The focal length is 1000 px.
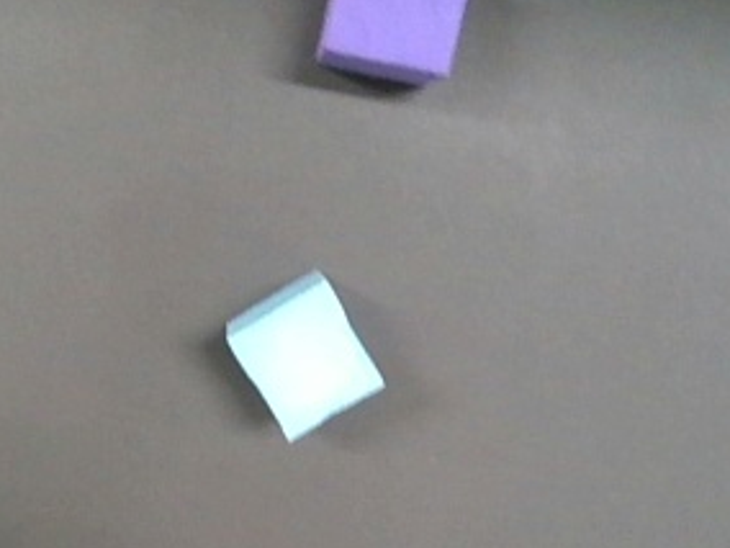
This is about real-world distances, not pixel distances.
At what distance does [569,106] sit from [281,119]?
0.156m

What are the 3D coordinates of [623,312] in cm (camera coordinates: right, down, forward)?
(14.3, 2.3, 58.5)

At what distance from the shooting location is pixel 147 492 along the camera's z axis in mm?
561

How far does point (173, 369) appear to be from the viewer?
557 millimetres

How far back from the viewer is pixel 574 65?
570 mm

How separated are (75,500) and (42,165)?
192 mm

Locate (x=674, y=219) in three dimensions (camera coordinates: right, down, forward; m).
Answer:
(0.168, -0.027, 0.584)

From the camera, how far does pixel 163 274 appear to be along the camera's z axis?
0.552 m

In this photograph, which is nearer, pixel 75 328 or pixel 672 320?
pixel 75 328

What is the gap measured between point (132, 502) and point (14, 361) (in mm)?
107

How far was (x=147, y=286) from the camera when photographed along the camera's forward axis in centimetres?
55.2

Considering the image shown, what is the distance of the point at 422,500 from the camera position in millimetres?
580

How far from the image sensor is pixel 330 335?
508 mm

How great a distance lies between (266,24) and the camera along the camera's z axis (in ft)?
1.802

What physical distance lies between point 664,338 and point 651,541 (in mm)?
121

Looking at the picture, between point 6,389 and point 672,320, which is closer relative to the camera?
point 6,389

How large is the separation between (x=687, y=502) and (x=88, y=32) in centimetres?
43.2

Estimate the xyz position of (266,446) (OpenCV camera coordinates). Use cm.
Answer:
(-5.7, 10.0, 56.7)

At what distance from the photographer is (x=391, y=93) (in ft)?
1.838

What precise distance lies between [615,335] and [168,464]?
0.265 m
